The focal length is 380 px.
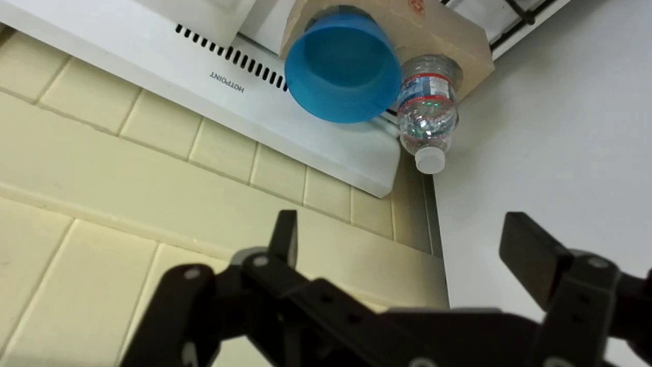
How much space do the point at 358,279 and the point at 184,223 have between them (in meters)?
0.242

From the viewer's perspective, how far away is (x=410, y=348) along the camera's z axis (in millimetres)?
73

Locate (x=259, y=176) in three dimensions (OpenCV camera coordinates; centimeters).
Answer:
(-9.1, -1.0, 52.5)

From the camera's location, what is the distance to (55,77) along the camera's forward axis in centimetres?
43.2

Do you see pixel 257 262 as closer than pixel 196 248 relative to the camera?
Yes

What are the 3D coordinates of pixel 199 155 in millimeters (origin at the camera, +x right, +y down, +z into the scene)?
(-162, -36, 487)

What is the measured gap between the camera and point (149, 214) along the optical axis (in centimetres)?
40.8

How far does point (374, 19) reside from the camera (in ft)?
1.275

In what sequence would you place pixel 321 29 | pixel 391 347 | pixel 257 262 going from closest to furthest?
1. pixel 391 347
2. pixel 257 262
3. pixel 321 29

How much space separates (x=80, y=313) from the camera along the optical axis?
0.345 m

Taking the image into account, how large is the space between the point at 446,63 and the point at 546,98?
0.195m

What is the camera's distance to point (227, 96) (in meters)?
0.493

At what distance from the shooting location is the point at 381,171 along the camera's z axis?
0.607 metres

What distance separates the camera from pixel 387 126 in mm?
630

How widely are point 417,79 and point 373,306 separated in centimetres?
29.8

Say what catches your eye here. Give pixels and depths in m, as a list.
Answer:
- bottle [428,107]: 0.392 m
- box [448,32]: 0.409 m

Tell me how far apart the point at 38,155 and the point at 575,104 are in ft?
1.997

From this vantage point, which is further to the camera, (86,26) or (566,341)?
(86,26)
